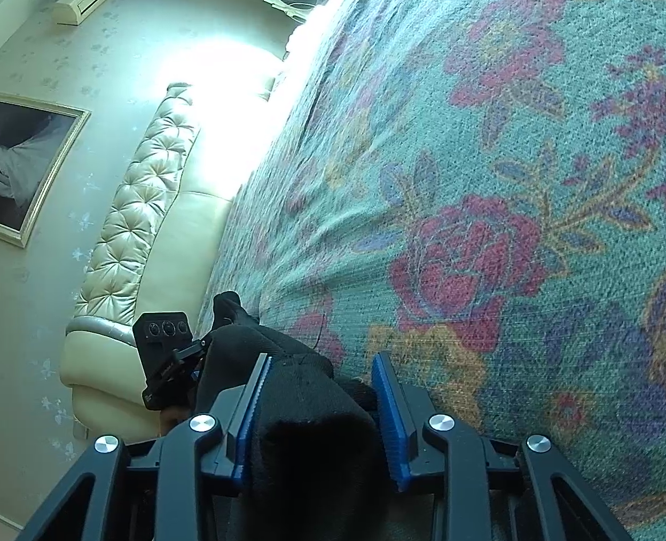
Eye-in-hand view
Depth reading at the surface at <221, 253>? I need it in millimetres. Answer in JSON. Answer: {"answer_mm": 1084}
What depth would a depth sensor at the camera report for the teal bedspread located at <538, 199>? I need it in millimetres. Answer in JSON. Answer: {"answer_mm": 80}
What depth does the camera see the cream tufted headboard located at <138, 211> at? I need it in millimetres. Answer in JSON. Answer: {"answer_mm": 1198}
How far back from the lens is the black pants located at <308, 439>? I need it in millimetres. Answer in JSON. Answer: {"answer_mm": 96}
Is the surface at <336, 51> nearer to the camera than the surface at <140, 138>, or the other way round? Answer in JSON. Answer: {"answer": "surface at <336, 51>"}
